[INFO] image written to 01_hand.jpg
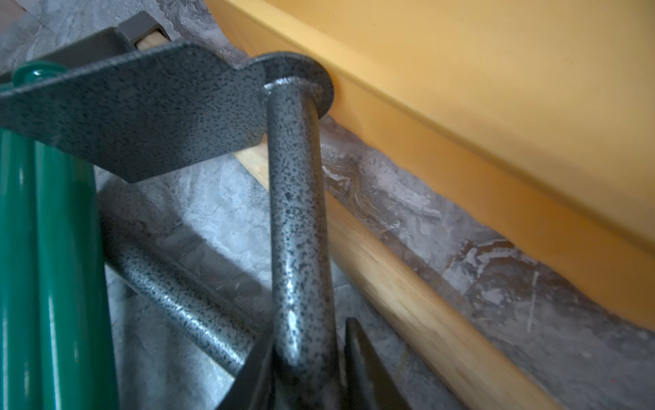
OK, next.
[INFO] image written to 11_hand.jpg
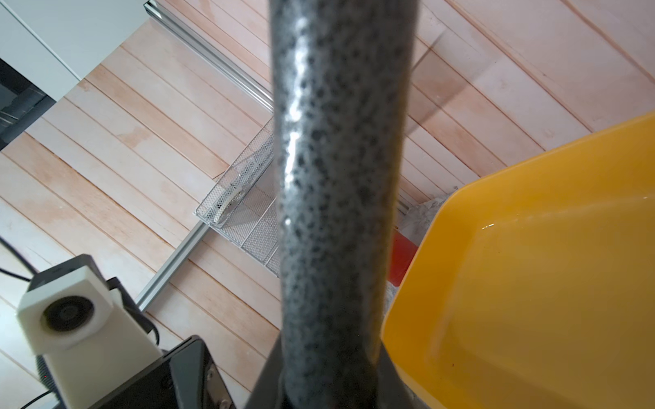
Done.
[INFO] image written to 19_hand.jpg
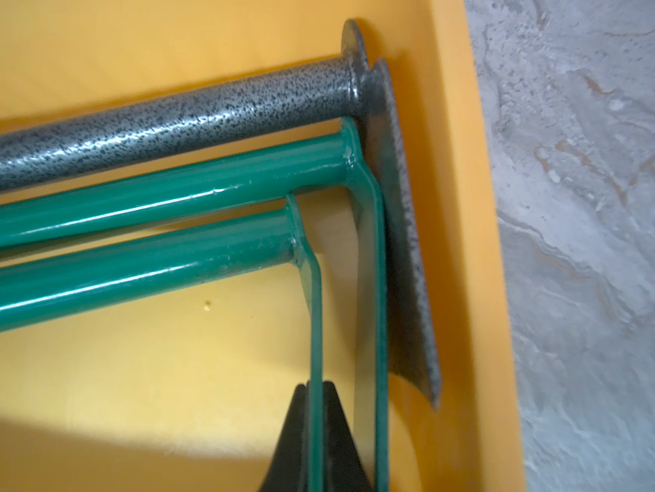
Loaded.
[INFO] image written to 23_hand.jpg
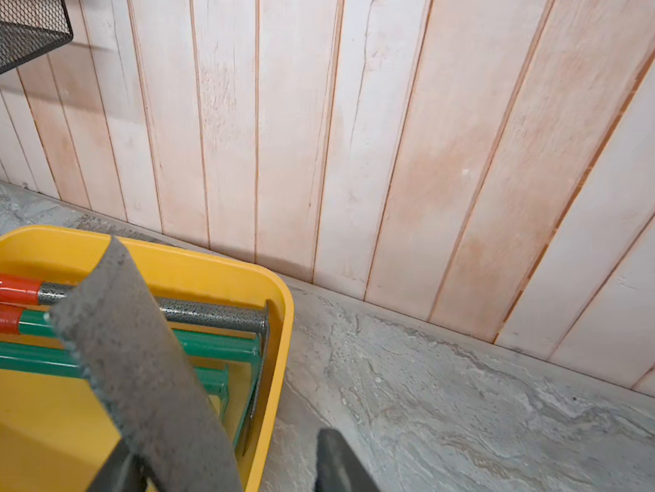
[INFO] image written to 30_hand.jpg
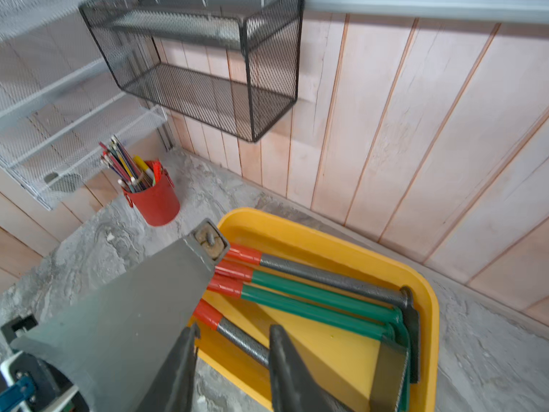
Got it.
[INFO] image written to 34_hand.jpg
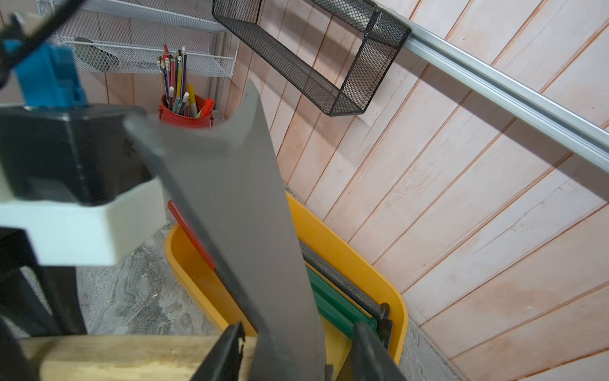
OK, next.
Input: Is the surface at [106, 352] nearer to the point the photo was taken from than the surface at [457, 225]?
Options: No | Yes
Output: Yes
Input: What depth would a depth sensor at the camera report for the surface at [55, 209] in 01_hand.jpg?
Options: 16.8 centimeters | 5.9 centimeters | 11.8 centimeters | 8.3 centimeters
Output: 11.8 centimeters
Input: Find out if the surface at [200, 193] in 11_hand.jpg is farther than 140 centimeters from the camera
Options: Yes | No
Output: No
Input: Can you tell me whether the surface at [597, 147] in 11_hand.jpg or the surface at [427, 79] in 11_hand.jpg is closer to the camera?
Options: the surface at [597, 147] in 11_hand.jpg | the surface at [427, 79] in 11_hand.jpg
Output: the surface at [597, 147] in 11_hand.jpg
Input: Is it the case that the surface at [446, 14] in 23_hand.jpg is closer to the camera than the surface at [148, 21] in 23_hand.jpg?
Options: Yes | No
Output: Yes
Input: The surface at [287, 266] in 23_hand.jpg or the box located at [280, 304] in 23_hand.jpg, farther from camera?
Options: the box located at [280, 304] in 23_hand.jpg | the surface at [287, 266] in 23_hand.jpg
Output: the surface at [287, 266] in 23_hand.jpg
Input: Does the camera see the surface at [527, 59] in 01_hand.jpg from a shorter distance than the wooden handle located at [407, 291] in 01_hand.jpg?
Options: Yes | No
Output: No
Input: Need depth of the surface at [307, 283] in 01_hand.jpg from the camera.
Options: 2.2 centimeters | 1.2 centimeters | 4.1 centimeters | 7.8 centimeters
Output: 7.8 centimeters
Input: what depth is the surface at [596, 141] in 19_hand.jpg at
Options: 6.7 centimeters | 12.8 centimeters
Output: 12.8 centimeters
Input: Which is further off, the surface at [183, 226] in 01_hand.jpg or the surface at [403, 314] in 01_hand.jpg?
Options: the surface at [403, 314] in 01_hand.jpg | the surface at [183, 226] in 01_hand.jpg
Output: the surface at [183, 226] in 01_hand.jpg
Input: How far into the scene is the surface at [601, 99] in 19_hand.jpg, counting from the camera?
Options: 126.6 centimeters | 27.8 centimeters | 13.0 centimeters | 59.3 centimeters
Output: 13.0 centimeters
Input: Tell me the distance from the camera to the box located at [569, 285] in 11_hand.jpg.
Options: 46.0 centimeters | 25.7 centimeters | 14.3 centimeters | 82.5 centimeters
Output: 25.7 centimeters
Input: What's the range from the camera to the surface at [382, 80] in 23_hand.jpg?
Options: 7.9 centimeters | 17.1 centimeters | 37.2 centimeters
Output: 37.2 centimeters
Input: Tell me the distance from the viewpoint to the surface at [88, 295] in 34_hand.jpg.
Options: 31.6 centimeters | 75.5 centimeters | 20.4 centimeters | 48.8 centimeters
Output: 31.6 centimeters
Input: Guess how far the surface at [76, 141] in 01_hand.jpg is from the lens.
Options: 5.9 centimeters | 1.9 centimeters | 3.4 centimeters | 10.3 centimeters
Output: 10.3 centimeters
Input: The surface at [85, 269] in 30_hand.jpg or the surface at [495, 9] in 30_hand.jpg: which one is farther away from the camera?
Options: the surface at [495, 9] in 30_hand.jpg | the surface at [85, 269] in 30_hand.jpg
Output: the surface at [85, 269] in 30_hand.jpg
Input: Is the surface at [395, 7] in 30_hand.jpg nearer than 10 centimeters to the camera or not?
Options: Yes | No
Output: No
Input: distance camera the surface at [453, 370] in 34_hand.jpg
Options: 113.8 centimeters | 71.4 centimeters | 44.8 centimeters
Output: 44.8 centimeters
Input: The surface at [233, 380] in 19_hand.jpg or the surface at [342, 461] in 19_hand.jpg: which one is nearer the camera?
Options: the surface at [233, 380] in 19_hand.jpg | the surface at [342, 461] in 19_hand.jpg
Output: the surface at [342, 461] in 19_hand.jpg
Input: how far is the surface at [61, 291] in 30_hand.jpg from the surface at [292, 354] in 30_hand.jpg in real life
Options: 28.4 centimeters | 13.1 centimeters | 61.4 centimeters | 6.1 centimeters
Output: 61.4 centimeters
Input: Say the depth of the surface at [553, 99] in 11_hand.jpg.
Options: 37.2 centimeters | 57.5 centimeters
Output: 37.2 centimeters
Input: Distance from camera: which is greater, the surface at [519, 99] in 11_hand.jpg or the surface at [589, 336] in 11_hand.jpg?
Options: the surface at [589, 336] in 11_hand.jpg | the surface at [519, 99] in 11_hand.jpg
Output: the surface at [519, 99] in 11_hand.jpg
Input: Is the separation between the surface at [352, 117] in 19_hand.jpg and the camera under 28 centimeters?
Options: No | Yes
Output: Yes
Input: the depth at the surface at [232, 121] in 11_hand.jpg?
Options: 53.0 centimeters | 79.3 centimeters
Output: 79.3 centimeters
